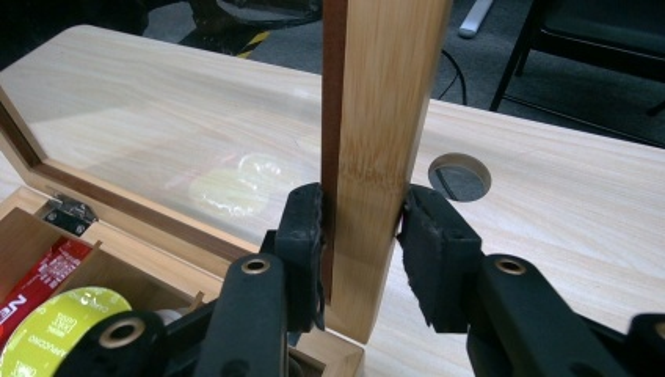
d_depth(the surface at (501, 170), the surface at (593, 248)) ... 44 millimeters.
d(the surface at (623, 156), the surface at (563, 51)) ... 637 millimeters.
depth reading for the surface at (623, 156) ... 278 millimeters.
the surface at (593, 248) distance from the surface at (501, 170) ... 84 millimeters.
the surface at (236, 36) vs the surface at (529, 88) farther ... The surface at (236, 36).
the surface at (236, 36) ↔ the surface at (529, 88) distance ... 1247 millimeters.
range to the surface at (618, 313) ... 211 millimeters.
